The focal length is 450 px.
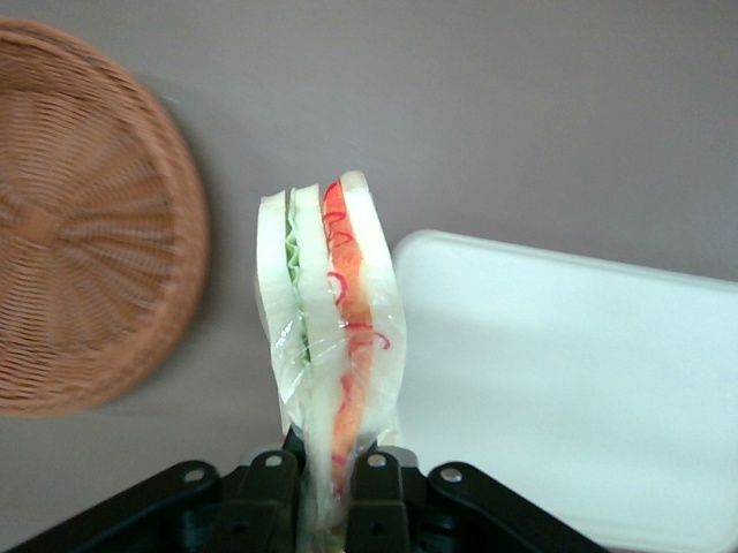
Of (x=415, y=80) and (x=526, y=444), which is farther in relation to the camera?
(x=526, y=444)

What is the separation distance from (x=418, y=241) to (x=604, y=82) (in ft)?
0.686

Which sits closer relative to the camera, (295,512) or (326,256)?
(295,512)

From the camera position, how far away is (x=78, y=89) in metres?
0.345

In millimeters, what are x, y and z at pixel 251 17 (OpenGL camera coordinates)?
(-99, 218, -365)

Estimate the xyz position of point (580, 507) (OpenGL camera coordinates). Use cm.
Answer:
(20.0, -21.6, -42.7)

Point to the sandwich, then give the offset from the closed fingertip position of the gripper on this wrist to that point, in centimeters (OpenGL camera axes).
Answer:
(329, 334), offset (-0.2, 3.5, 1.6)

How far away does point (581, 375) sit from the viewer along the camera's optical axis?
0.411 m

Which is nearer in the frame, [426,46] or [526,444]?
[426,46]

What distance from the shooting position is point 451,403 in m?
0.411

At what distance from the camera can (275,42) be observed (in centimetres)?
36.8

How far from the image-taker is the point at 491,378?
1.341 ft

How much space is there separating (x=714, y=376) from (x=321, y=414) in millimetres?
440

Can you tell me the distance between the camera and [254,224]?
38.5cm

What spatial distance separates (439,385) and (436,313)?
67 mm

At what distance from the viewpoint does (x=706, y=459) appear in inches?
16.70

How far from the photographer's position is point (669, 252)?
0.399 m

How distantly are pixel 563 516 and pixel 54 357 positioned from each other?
1.597 feet
